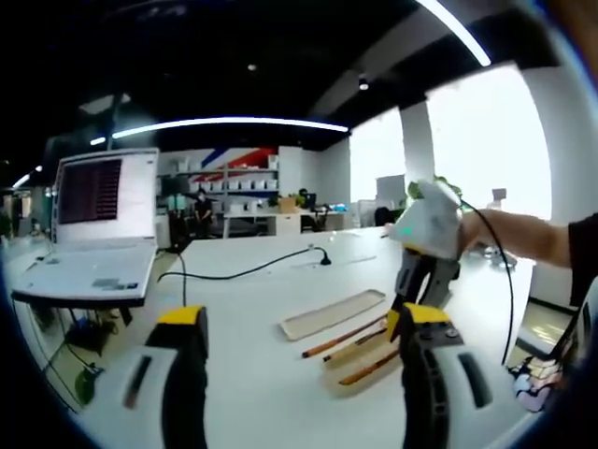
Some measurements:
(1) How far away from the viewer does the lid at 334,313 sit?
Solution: 13.5 inches
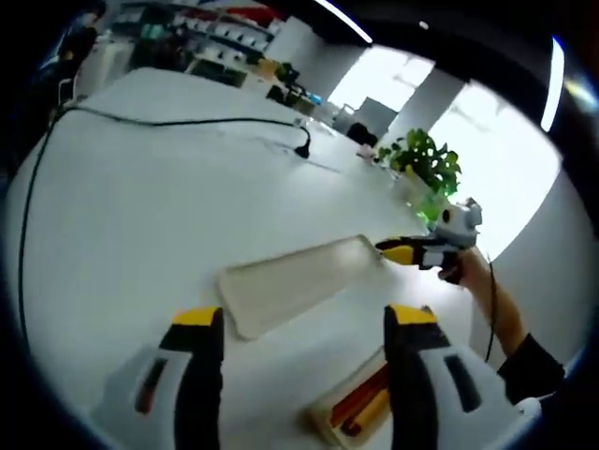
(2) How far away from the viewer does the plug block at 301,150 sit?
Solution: 16.3 inches
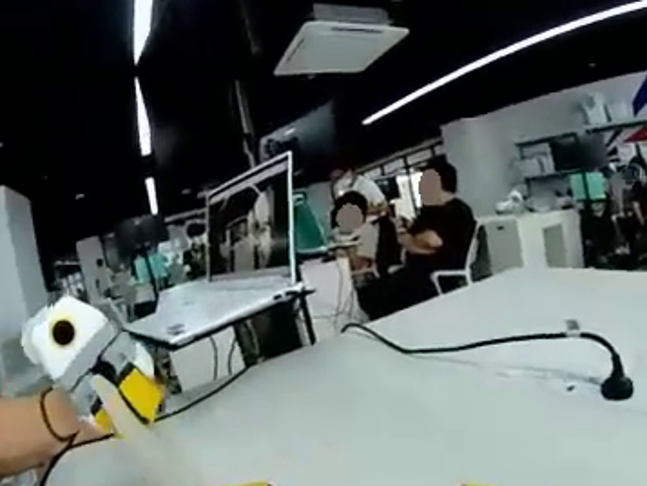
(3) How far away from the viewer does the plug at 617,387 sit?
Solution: 10.5 inches
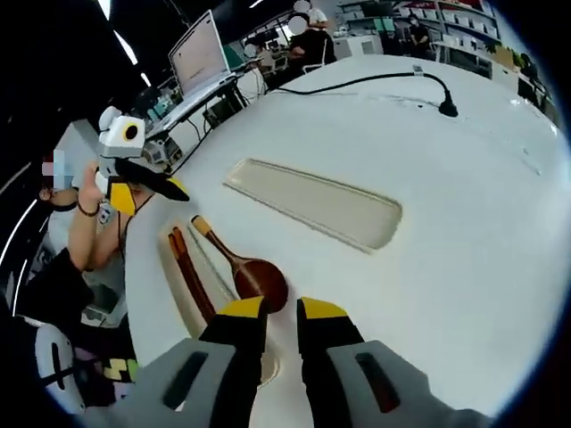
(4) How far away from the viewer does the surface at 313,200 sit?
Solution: 7.3 inches
